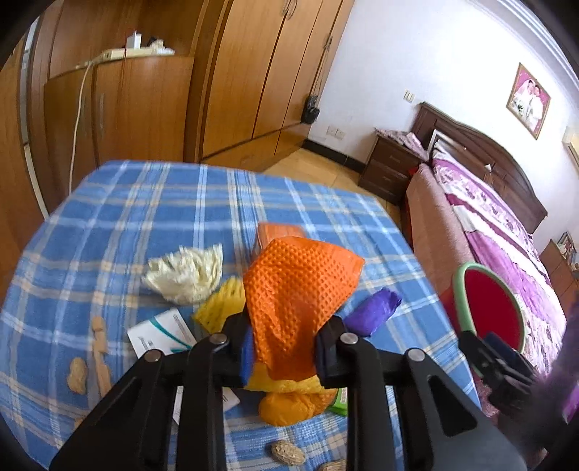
Comparing the point at (236, 325) with the point at (383, 329), the object at greater depth is the point at (383, 329).
The z-distance from the camera to the point at (320, 420) is 13.4 cm.
In the comparison between the point at (131, 191) and the point at (432, 178), the closer to the camera is the point at (131, 191).
The camera sees the point at (268, 136) at a depth of 126.7 cm.
The point at (432, 178) lies at a distance from the point at (383, 329) of about 155.1 cm.
Seen from the camera, the point at (282, 117) lies at a depth of 130.0 cm.
